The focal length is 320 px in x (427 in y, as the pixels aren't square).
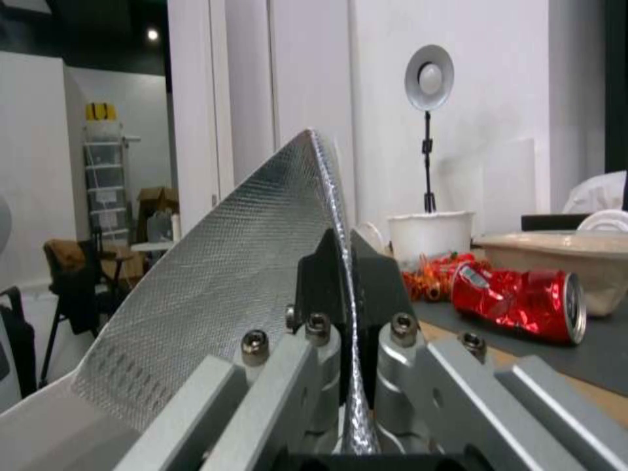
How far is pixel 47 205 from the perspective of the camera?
2843mm

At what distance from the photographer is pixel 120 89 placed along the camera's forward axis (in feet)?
15.752

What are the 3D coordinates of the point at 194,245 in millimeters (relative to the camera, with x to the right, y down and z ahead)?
(-65, 3, 169)

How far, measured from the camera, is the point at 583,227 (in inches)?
19.35

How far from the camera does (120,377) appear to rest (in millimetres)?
170

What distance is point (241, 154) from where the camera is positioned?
1360 mm

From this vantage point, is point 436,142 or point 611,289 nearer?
point 611,289

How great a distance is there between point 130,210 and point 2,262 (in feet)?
4.060

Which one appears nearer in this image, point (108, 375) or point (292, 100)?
point (108, 375)

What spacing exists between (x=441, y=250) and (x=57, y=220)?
3.416 metres

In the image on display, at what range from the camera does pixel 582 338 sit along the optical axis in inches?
12.47

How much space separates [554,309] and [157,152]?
5482 mm

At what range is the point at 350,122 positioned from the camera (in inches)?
62.38

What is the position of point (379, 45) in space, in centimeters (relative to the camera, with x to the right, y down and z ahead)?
(27.5, -63.6, 139.0)

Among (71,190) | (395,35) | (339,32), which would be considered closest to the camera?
(395,35)

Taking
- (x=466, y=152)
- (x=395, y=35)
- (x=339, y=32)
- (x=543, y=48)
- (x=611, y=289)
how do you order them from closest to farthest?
(x=611, y=289) → (x=543, y=48) → (x=466, y=152) → (x=395, y=35) → (x=339, y=32)

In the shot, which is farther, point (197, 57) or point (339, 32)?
point (339, 32)

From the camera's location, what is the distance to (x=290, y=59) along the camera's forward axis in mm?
1476

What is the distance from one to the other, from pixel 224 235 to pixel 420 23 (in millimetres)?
1253

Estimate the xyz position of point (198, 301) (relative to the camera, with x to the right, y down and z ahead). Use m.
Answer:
(-0.064, 0.026, 0.172)

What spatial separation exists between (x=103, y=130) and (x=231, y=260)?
13.191 ft

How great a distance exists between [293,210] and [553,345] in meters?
0.293

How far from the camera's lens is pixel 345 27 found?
1587 mm
